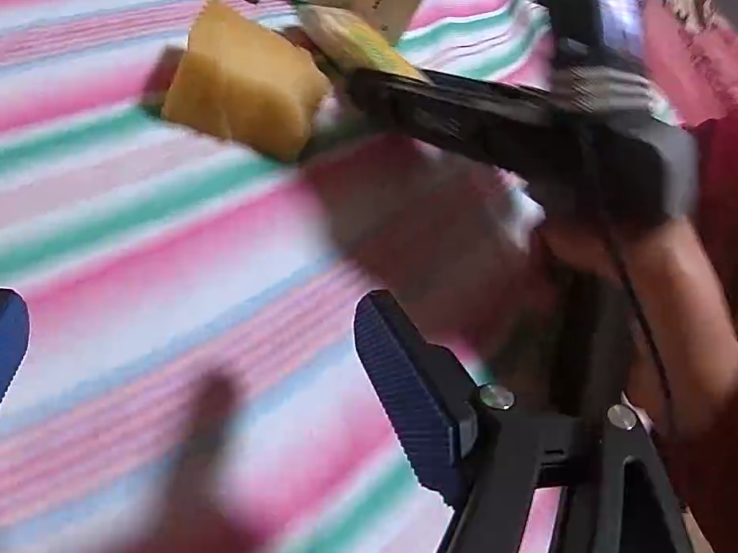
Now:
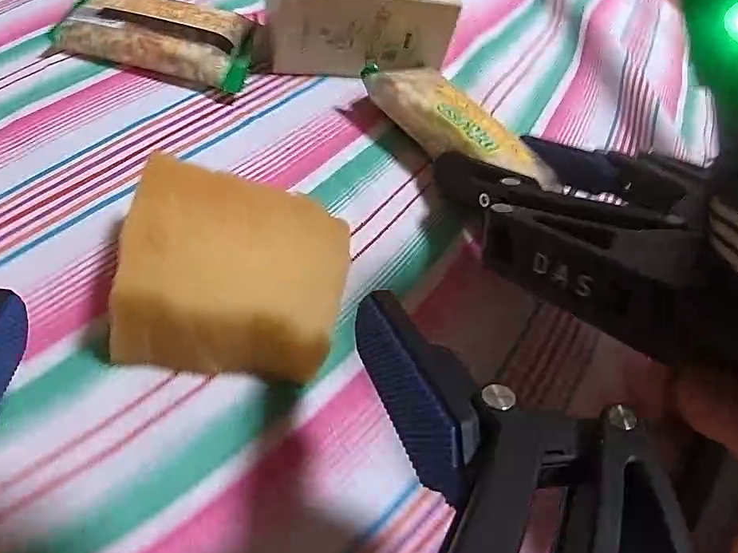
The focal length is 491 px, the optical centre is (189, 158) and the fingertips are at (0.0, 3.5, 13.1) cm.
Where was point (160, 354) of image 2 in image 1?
[195, 116]
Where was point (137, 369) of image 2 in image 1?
[175, 128]
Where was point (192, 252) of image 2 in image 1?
[233, 52]
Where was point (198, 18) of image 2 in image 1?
out of view
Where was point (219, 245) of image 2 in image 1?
[250, 52]
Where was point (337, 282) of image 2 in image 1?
[314, 103]
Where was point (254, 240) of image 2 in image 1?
[271, 56]
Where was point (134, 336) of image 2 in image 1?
[185, 95]
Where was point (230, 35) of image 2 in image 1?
out of view
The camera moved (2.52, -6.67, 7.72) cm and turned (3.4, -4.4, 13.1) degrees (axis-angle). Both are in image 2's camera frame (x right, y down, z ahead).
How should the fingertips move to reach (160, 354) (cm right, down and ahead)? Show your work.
Match in image 1: (195, 116)
Lens distortion: small
Corrected for the turn = (195, 116) rotated by (-3.4, 4.4, -13.1) degrees = (226, 140)
Parallax in y = 140 - 354 = -214 px
Pixels from centre = 140 - 158 = -18 px
Depth = (focal length * move down - pixels from centre * move ahead) / parallax = (491 * (-6.67) - (-18) * 7.72) / (-214) = (-3274.97 - (-138.96)) / (-214) = -3136.01 / (-214) = 14.7 cm
Right of the camera: about -0.9 cm
Down from the camera: about 6.2 cm
Offset = (right, down, depth) - fingertips = (-0.9, 6.2, 14.7) - (0.0, 3.5, 13.1) = (-0.9, 2.7, 1.6) cm
If I closed now, would that point be between the fingertips? no
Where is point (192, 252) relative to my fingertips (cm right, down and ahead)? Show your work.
Match in image 1: (233, 52)
Lens distortion: small
Corrected for the turn = (233, 52) rotated by (-3.4, 4.4, -13.1) degrees = (248, 70)
Parallax in y = 70 - 252 = -182 px
Pixels from centre = 70 - 158 = -88 px
Depth = (focal length * move down - pixels from centre * move ahead) / parallax = (491 * (-6.67) - (-88) * 7.72) / (-182) = (-3274.97 - (-679.36)) / (-182) = -2595.61 / (-182) = 14.3 cm
Right of the camera = (x - centre x) * depth / focal length = (192 - 189) * 14.3 / 491 = 0.1 cm
Down from the camera = (y - centre y) * depth / focal length = (252 - 158) * 14.3 / 491 = 2.7 cm
Offset = (right, down, depth) - fingertips = (0.1, 2.7, 14.3) - (0.0, 3.5, 13.1) = (0.1, -0.8, 1.2) cm
If I closed now, would that point be between the fingertips? maybe
